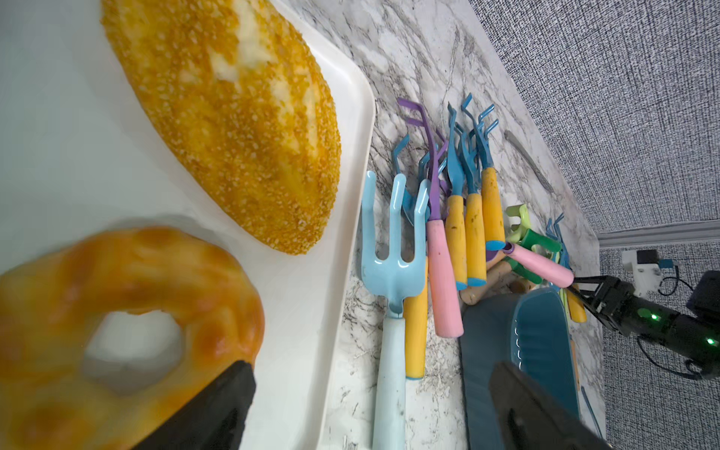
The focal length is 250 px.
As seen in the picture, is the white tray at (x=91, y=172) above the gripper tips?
yes
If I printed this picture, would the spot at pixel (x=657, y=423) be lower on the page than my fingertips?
yes
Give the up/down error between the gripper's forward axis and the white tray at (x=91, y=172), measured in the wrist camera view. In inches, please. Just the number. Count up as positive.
+2.2
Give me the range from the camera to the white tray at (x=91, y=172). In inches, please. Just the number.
4.7
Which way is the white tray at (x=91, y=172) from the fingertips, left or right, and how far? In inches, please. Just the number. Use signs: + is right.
-5.2
